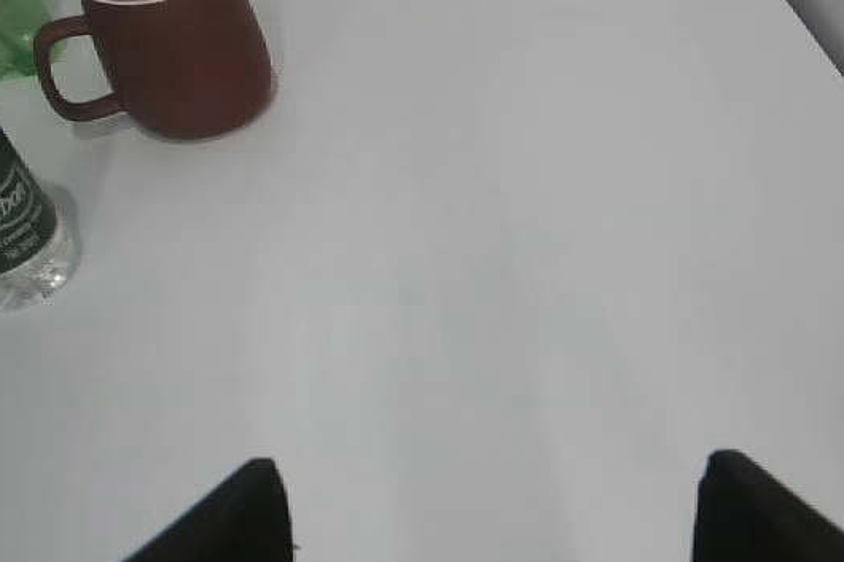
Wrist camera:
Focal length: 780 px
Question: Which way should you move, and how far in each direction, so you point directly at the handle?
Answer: 19.3 cm to the left, 5.9 cm up

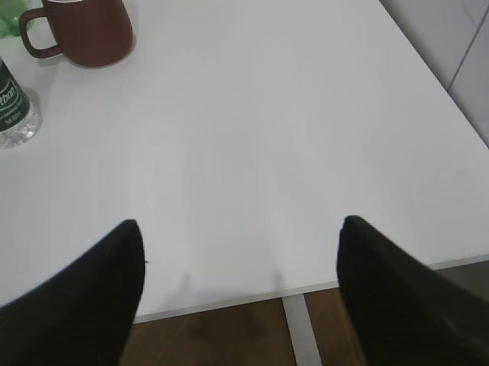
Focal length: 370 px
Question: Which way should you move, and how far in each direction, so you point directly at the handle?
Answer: 19.8 cm to the left, 5.8 cm up

